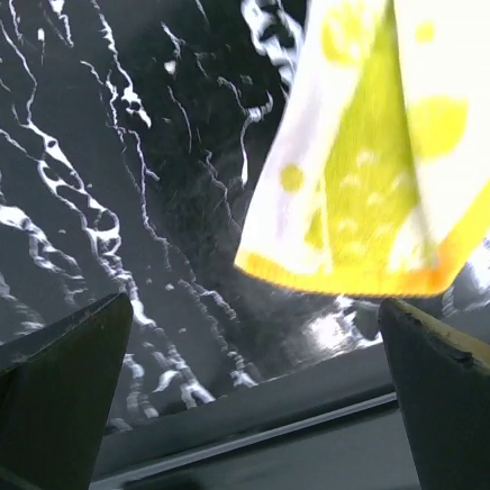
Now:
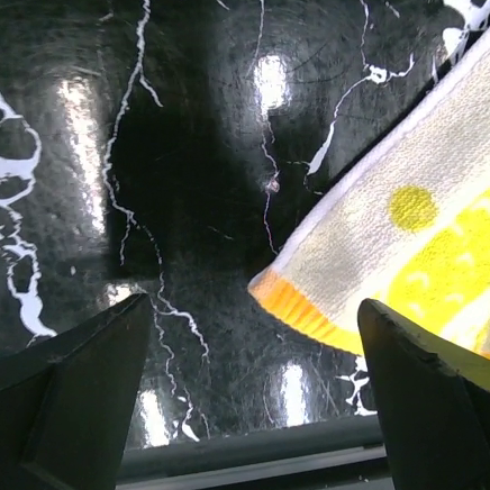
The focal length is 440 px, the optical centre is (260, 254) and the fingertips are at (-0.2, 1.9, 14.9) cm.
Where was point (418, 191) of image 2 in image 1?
[290, 166]
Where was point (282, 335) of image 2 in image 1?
[274, 291]
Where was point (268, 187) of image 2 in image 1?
[225, 199]
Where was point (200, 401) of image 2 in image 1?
[244, 353]
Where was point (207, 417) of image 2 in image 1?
[254, 364]
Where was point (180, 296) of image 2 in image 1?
[205, 280]
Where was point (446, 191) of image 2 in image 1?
[303, 159]
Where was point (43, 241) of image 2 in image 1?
[131, 267]
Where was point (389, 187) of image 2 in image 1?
[278, 171]
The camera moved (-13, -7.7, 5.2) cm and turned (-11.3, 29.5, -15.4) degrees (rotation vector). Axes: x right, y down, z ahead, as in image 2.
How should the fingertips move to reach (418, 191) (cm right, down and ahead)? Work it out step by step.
Match in image 1: (290, 166)
Lens distortion: small
With the camera's turn undone = (290, 166) rotated by (11.3, -29.5, 15.4) degrees = (87, 36)
Disparity in x = 87 - 418 = -331 px
Pixels from centre = 87 - 260 = -173 px
Depth = (focal length * move right - pixels from centre * move ahead) / disparity = (440 * (-13) - (-173) * 5.2) / (-331) = (-5720 - (-899.6)) / (-331) = -4820.4 / (-331) = 14.6 cm
Right of the camera = (x - centre x) * depth / focal length = (418 - 260) * 14.6 / 440 = 5.2 cm
Down from the camera = (y - centre y) * depth / focal length = (191 - 254) * 14.6 / 440 = -2.1 cm
Offset = (right, down, depth) - fingertips = (5.2, -2.1, 14.6) - (-0.2, 1.9, 14.9) = (5.4, -4.0, -0.3) cm
Would closing now pinch that exact spot? no
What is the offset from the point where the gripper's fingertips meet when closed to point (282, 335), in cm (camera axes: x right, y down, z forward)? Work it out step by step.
Match in image 1: (274, 291)
Lens distortion: small
With the camera's turn undone = (274, 291) rotated by (11.3, -29.5, 15.4) degrees = (32, 171)
Disparity in x = 32 - 282 = -250 px
Pixels from centre = 32 - 260 = -228 px
Depth = (focal length * move right - pixels from centre * move ahead) / disparity = (440 * (-13) - (-228) * 5.2) / (-250) = (-5720 - (-1185.6)) / (-250) = -4534.4 / (-250) = 18.1 cm
Right of the camera = (x - centre x) * depth / focal length = (282 - 260) * 18.1 / 440 = 0.9 cm
Down from the camera = (y - centre y) * depth / focal length = (335 - 254) * 18.1 / 440 = 3.3 cm
Offset = (right, down, depth) - fingertips = (0.9, 3.3, 18.1) - (-0.2, 1.9, 14.9) = (1.1, 1.4, 3.2) cm
Would closing now pinch that exact spot? no
